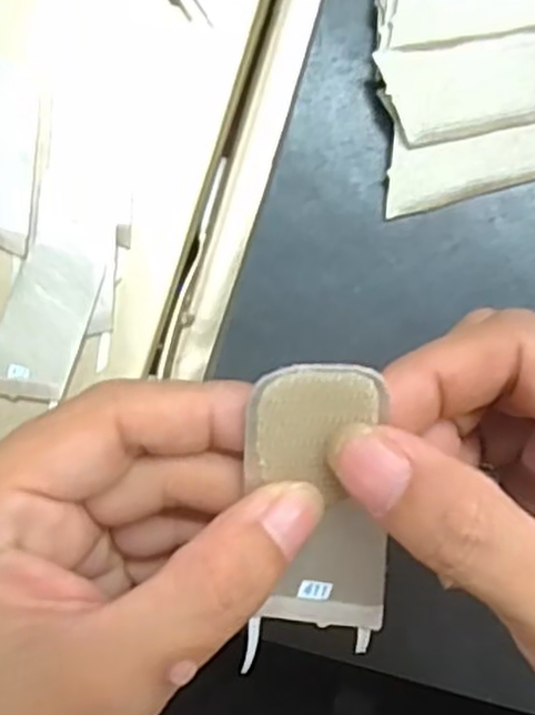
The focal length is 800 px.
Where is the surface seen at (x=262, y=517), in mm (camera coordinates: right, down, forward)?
(-1, 32, 158)

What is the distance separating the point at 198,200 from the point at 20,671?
222 millimetres

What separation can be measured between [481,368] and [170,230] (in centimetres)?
18.9

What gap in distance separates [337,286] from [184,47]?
0.112 metres

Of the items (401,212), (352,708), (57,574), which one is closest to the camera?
(57,574)

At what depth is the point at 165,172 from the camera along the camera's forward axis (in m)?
0.327

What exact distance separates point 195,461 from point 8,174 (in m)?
0.196

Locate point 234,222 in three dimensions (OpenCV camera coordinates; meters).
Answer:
(-0.014, -0.053, 0.337)

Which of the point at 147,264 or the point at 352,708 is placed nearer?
the point at 147,264

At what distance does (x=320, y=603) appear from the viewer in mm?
182

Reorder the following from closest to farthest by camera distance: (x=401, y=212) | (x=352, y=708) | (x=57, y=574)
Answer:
(x=57, y=574)
(x=401, y=212)
(x=352, y=708)

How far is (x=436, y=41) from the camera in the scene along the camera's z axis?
295mm

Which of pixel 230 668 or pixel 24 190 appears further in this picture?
pixel 230 668

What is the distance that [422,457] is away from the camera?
0.154 m

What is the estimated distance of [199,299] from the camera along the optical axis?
0.332 meters

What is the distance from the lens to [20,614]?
147mm

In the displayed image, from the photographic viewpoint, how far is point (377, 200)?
0.309 m

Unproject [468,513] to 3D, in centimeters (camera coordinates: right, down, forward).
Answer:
(3.8, 3.0, 14.8)

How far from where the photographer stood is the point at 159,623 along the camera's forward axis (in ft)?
0.480

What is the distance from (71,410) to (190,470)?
0.029 metres

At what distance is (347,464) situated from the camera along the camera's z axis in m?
0.159

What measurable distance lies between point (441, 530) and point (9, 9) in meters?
0.274
